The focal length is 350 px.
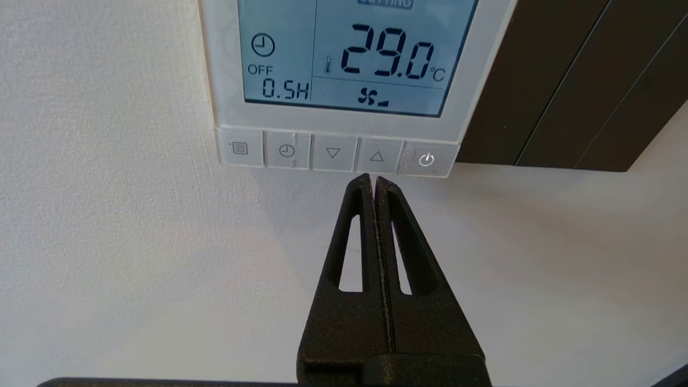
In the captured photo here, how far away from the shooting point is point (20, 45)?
4.29 inches

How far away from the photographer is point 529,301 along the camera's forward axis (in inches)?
8.67

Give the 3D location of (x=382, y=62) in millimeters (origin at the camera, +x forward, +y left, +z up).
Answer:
(104, -11, 41)

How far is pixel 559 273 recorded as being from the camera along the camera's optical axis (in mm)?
205

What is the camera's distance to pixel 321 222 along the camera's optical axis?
16.8cm

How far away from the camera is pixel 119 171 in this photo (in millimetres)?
141

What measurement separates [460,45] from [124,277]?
192 millimetres

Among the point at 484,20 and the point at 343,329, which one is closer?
the point at 343,329

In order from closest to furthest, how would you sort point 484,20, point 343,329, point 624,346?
point 343,329 → point 484,20 → point 624,346

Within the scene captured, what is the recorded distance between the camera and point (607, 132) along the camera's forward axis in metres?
0.14

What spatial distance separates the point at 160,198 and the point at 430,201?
4.76 inches

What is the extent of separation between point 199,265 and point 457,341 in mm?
148

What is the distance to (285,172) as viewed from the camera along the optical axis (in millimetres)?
148

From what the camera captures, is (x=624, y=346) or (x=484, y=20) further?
(x=624, y=346)

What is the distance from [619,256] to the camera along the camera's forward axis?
19.8 centimetres

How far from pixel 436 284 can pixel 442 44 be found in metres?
0.07

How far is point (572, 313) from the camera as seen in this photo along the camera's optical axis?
0.772 ft

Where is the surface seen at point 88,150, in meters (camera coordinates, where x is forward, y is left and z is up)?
(0.134, 0.099, 0.019)

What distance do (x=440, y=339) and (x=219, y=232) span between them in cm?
12.6

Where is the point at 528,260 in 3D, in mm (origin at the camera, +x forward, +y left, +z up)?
(195, -103, -35)

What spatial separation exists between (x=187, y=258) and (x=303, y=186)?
0.08 metres

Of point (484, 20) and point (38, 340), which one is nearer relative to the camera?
point (484, 20)

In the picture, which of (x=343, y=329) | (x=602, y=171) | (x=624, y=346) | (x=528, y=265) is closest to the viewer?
(x=343, y=329)
